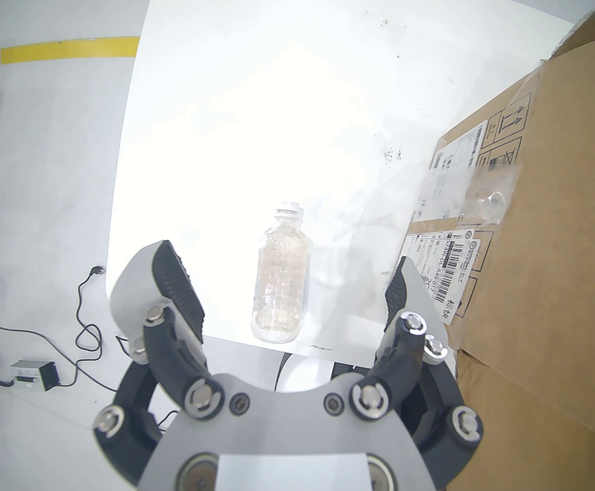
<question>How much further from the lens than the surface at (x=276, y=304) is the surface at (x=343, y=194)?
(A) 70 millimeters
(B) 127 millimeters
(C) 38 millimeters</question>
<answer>A</answer>
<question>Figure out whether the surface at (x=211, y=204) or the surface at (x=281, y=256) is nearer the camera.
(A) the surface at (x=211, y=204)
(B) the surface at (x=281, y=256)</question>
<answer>B</answer>
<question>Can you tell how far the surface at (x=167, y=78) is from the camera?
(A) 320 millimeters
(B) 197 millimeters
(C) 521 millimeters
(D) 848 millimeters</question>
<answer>A</answer>
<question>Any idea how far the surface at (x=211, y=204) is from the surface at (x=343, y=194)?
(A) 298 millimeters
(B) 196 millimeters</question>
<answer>B</answer>
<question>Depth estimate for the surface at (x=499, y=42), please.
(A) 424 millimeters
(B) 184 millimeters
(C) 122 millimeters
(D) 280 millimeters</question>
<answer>D</answer>
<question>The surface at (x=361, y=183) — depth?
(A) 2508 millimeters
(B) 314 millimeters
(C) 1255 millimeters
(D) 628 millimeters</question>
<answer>B</answer>
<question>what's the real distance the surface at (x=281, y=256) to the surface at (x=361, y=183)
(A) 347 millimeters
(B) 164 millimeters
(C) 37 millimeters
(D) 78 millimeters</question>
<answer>B</answer>
